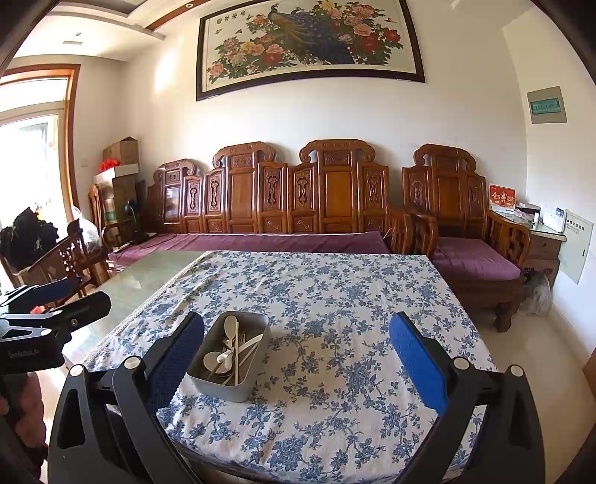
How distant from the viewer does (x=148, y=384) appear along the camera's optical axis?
61mm

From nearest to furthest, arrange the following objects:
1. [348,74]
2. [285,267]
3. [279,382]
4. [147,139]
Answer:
[279,382] → [285,267] → [348,74] → [147,139]

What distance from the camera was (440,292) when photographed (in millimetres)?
610

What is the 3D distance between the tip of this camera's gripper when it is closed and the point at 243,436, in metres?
0.31

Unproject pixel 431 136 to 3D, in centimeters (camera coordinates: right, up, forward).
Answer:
(96.7, 83.0, 129.2)

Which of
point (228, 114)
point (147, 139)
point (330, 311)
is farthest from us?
point (147, 139)

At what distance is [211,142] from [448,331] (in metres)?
1.95

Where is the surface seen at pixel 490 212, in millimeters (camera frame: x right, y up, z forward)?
(1391, 281, 1198)

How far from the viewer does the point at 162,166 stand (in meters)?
1.77

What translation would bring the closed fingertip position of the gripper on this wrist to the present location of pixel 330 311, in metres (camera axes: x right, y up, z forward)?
(0.088, -0.123, 0.458)

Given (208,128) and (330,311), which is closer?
(330,311)

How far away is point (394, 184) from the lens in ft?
4.85

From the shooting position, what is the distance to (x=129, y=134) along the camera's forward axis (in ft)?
5.70

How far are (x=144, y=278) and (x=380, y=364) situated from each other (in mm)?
908

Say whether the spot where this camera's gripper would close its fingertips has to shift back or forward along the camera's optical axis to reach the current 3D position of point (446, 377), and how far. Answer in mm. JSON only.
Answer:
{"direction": "back", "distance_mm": 68}

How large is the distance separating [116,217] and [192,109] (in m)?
1.17

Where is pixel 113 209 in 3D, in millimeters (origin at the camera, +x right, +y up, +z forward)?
(-1667, 385, 1570)

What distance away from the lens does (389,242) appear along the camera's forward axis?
1.30 m

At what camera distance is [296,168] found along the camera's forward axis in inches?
61.06

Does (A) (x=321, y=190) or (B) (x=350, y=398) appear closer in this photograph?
(B) (x=350, y=398)

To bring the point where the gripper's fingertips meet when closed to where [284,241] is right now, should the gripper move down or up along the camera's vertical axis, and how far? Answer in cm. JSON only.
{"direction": "up", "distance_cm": 9.9}

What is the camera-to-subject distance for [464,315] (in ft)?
1.61

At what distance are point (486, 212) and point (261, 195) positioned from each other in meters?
1.69

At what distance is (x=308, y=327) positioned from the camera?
535mm

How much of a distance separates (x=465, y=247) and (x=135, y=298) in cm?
167.0

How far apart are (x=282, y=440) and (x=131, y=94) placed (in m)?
2.98

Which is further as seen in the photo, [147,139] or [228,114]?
[147,139]
